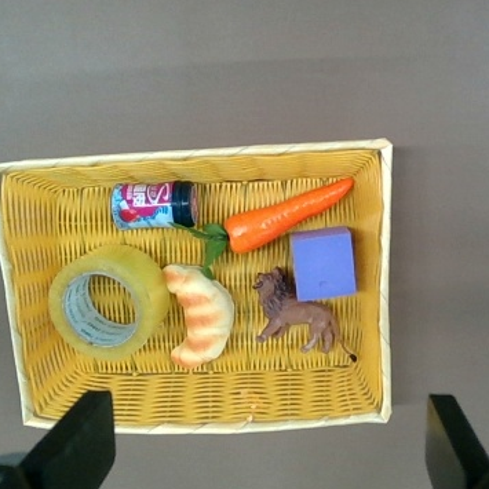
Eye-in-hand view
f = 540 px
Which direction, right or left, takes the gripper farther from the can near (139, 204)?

Right

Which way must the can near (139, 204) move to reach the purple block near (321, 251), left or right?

Right

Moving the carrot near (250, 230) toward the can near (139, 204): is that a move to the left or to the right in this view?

Left

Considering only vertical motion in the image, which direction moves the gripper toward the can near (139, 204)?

Up

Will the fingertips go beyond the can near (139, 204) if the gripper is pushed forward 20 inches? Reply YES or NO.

YES

